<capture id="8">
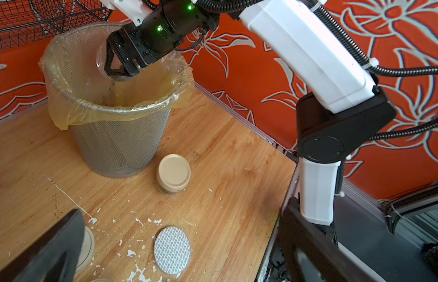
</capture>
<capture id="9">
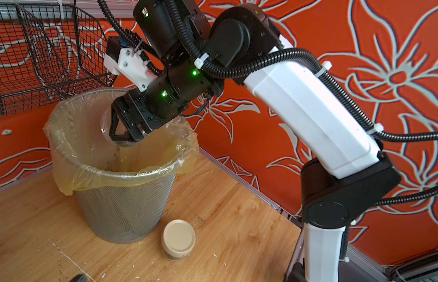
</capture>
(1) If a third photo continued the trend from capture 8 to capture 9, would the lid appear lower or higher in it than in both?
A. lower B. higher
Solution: A.
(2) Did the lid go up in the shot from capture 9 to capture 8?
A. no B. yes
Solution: B.
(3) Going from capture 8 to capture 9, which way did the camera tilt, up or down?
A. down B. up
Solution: B.
